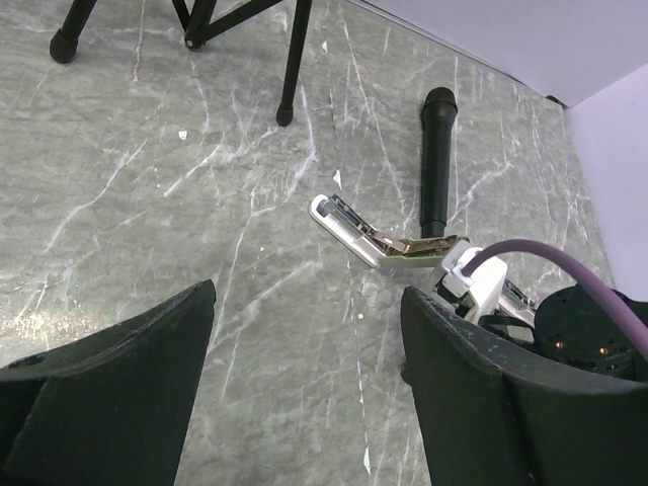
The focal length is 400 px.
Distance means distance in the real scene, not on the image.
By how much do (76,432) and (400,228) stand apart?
1.484ft

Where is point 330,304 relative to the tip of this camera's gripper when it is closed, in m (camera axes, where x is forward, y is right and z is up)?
(0.262, 0.014, -0.043)

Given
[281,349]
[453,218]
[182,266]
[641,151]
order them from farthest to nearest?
[641,151] > [453,218] > [281,349] > [182,266]

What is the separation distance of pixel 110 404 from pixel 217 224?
0.31 m

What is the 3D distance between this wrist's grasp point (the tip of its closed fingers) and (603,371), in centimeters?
18.5

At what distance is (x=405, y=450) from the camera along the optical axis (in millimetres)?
404

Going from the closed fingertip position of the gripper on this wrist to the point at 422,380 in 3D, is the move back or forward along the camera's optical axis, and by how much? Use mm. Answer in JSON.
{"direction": "back", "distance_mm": 33}

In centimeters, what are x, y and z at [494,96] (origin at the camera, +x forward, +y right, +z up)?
(71.1, 31.1, 26.9)

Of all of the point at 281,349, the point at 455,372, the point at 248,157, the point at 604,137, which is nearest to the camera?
the point at 455,372

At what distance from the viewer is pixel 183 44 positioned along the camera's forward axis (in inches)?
16.43

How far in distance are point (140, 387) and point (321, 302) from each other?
320 mm

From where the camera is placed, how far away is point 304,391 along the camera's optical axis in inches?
14.54

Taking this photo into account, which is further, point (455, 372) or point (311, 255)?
point (311, 255)

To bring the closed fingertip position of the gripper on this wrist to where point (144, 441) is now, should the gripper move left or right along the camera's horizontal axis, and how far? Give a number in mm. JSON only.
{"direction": "left", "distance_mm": 36}

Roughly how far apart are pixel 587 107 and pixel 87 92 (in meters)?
0.93

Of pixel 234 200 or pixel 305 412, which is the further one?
pixel 234 200

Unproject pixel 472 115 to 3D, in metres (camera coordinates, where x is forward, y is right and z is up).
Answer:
(0.655, 0.249, 0.215)

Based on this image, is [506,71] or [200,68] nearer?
[200,68]

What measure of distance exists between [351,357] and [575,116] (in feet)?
2.63

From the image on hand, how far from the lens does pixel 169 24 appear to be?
1.363 feet

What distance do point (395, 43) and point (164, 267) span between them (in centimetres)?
49.4

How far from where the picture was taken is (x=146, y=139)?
0.37 m

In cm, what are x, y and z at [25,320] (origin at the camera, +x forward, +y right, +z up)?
(28.2, -21.3, -5.4)

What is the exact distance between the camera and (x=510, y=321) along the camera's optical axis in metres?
0.33

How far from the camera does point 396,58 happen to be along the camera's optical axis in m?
0.60

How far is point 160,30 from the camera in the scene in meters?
0.41

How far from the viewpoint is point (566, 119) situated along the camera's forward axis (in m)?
0.84
